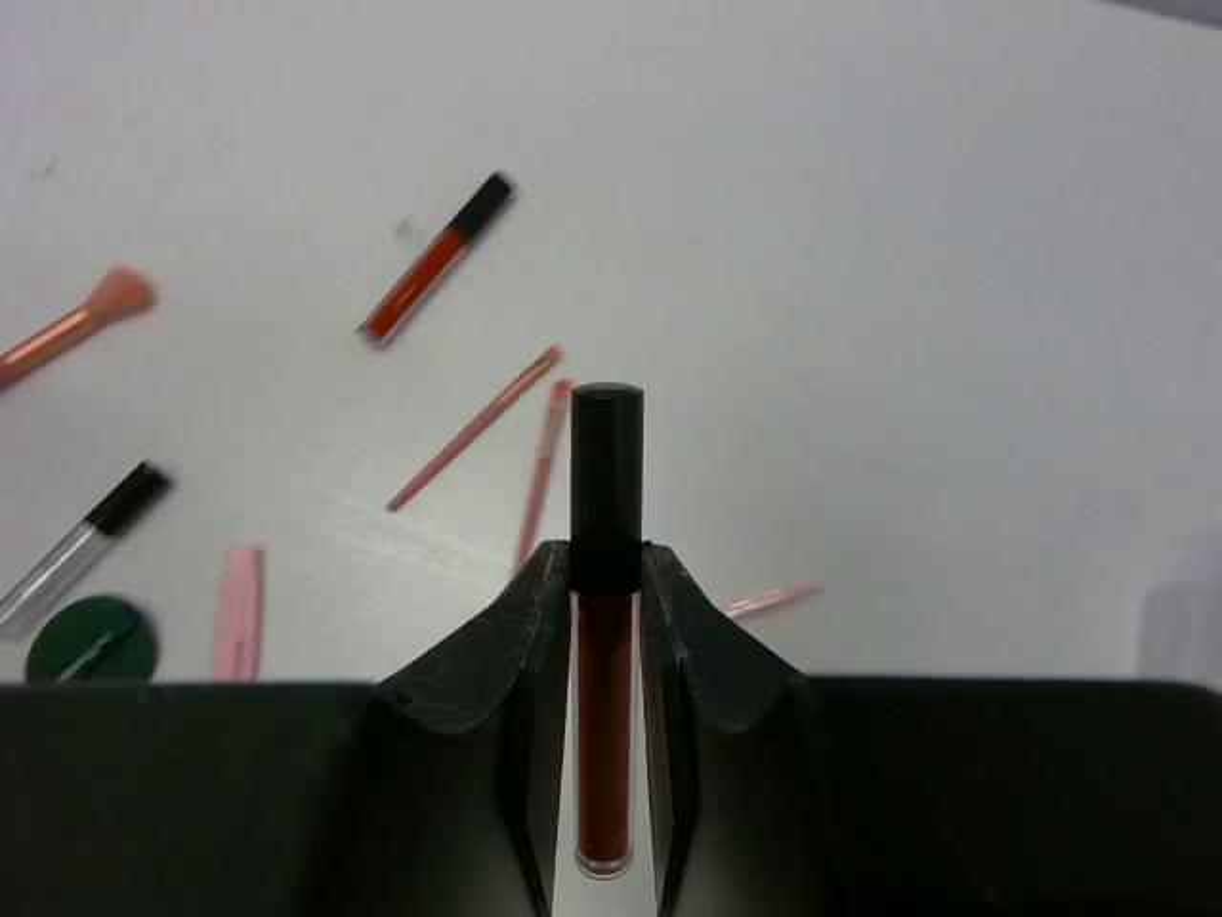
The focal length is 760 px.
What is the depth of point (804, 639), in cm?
30.7
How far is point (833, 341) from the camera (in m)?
0.346
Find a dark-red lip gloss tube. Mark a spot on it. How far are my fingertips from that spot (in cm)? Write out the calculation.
Where the fingertips would meet: at (604, 561), depth: about 14.9 cm
Dark-red lip gloss tube: at (608, 411), depth: about 13.8 cm
Forward = object depth - fingertip depth = 13.8 - 14.9 = -1.1 cm
Right of the fingertips: about 0.1 cm
Down from the fingertips: about -2.9 cm
Distance = sqrt(forward^2 + right^2 + down^2) = sqrt((-1.1)^2 + 0.1^2 + (-2.9)^2) = 3.1 cm
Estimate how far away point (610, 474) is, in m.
0.139
